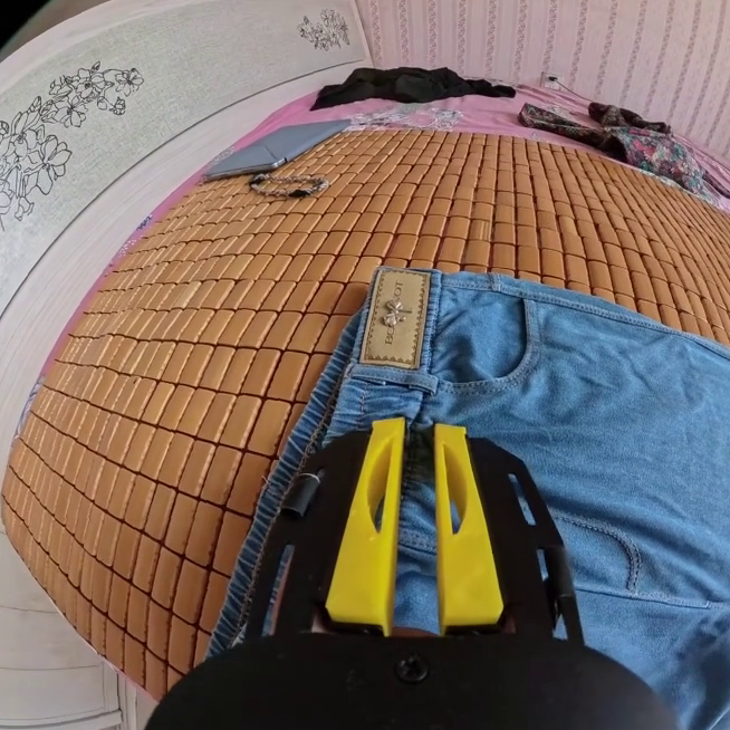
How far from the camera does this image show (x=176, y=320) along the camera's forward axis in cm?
27.3

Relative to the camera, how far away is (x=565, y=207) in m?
0.288

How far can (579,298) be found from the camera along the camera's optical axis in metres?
0.195

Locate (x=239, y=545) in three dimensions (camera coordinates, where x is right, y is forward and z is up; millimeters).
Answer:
(-75, 153, -96)

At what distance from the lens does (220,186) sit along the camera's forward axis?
0.463 meters

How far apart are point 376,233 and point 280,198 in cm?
17.4

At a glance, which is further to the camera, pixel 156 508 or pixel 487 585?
pixel 156 508

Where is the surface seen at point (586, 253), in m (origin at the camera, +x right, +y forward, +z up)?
(0.198, 0.239, 0.114)

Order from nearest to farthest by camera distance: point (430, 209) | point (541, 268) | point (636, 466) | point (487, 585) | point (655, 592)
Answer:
point (487, 585) < point (655, 592) < point (636, 466) < point (541, 268) < point (430, 209)

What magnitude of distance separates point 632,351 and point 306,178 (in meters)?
0.434

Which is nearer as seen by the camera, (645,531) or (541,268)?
(645,531)

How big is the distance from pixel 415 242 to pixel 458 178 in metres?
0.157

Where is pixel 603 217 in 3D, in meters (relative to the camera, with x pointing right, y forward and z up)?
(0.255, 0.272, 0.183)

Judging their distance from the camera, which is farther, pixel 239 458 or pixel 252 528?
pixel 239 458

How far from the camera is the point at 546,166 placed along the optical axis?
14.27 inches

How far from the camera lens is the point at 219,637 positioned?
12.0 centimetres

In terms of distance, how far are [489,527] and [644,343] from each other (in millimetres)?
204

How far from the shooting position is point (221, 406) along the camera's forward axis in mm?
209

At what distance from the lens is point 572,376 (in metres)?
0.163

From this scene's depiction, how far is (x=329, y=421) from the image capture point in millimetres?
181

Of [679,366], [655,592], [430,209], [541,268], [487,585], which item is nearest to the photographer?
[487,585]

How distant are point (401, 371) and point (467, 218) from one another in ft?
0.666

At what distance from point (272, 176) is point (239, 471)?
0.412m
